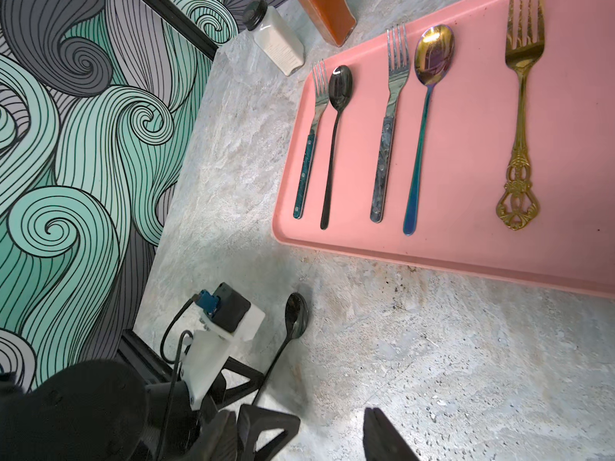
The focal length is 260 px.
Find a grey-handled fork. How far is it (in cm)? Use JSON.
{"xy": [398, 48], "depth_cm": 29.1}
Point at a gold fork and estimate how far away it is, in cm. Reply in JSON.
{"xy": [523, 52], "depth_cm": 21.5}
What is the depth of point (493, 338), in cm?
19.9
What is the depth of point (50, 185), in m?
0.509
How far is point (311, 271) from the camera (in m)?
0.308
